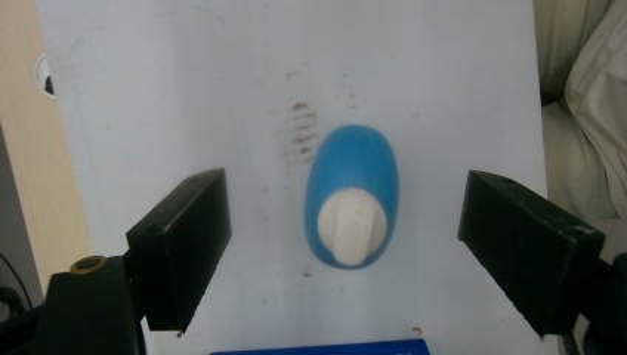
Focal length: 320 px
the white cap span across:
31 millimeters
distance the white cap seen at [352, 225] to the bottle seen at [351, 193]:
17 millimeters
